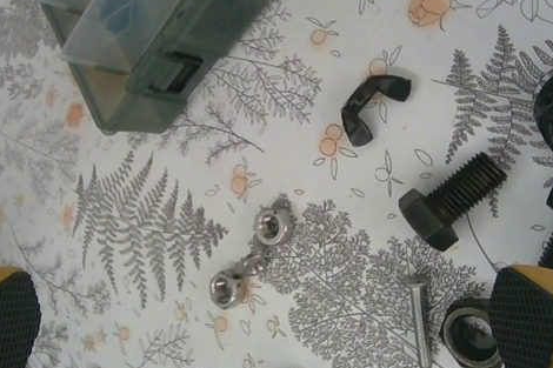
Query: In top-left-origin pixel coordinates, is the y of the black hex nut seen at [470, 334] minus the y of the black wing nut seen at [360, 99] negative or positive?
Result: positive
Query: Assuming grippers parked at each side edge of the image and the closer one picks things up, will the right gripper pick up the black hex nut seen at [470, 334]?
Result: yes
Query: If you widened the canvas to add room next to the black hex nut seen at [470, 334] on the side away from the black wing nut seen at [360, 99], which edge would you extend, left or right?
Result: right
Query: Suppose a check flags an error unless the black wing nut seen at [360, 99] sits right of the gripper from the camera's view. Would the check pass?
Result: yes
